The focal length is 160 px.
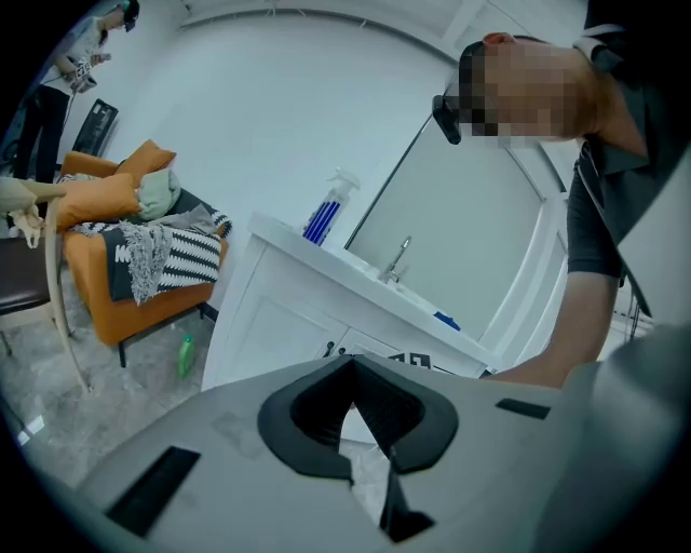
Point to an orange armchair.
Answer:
(105, 310)

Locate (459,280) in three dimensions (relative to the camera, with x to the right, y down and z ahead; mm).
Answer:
(856, 35, 1125)

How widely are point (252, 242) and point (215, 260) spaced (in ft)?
1.622

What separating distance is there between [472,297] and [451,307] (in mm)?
221

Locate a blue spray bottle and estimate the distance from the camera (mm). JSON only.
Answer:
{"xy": [323, 216], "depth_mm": 406}

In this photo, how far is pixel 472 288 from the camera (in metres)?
1.151

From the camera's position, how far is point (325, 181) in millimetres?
784

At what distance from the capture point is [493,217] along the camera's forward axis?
41.55 inches

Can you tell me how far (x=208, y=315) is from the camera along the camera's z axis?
0.858m

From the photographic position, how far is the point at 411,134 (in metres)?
0.756

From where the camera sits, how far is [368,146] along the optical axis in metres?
0.761

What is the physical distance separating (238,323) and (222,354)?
0.145 m

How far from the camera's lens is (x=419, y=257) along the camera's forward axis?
106.8 centimetres

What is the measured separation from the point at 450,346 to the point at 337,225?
0.731 meters

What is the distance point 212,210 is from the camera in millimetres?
709

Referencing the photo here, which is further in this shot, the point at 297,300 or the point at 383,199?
the point at 383,199

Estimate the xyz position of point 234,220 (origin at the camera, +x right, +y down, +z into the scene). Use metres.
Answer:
(-0.642, -0.310, 0.784)

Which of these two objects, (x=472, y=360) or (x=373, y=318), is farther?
(x=472, y=360)

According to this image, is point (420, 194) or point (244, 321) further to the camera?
point (420, 194)
